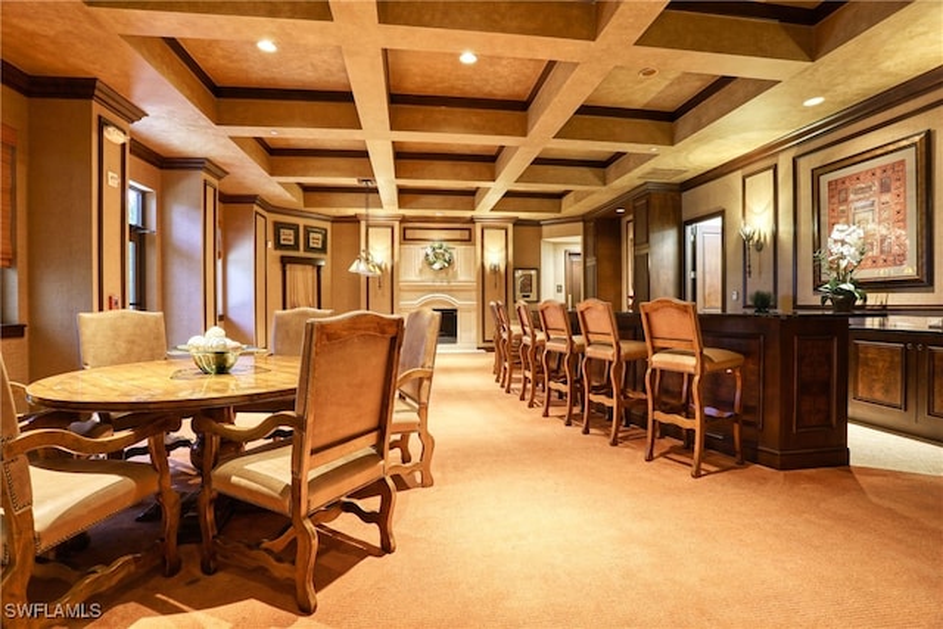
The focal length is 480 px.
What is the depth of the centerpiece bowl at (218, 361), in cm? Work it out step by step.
Opposite edges: (189, 353), (241, 352)
Physical size ≈ 24.0 cm
Size in pixels = √((241 − 189)² + (353 − 352)²) = 52 px
Depth = focal length × physical size / size in pixels = 480 × 24.0 / 52 = 221.5 cm
